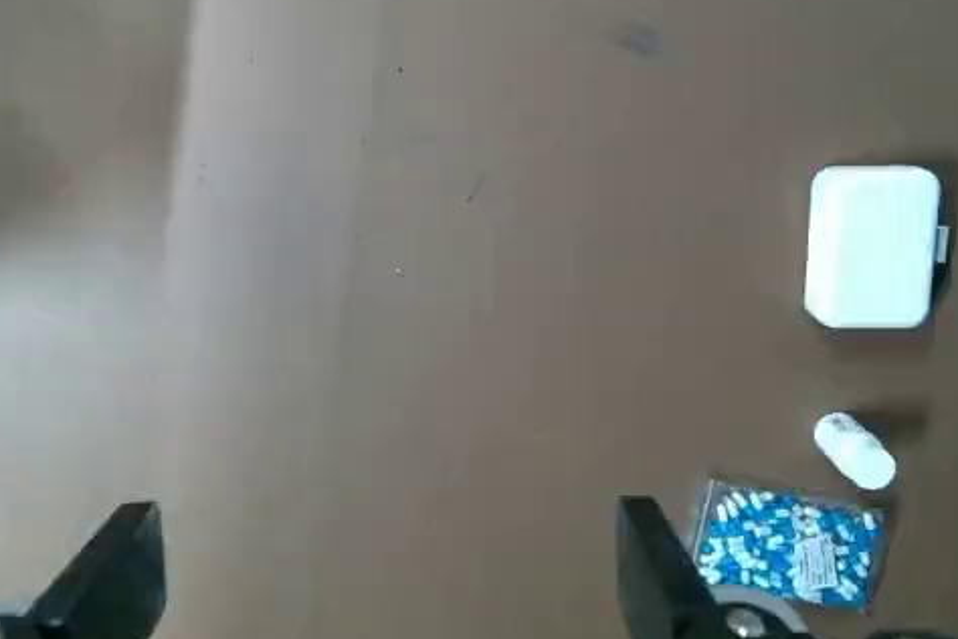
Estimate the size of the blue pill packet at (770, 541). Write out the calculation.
Physical size ~ 14.0 cm
Edges: (697, 528), (882, 561)
Size in the image = sqrt((882 - 697)**2 + (561 - 528)**2) = 188 px
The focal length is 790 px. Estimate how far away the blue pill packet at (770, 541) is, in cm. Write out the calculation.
Depth = focal length * physical size / size in the image = 790 * 14.0 / 188 = 58.8 cm
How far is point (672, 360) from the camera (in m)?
0.566
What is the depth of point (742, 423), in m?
0.572
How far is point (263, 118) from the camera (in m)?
0.547
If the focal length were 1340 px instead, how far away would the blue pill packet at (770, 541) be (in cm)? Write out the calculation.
Depth = focal length * physical size / size in the image = 1340 * 14.0 / 188 = 99.8 cm
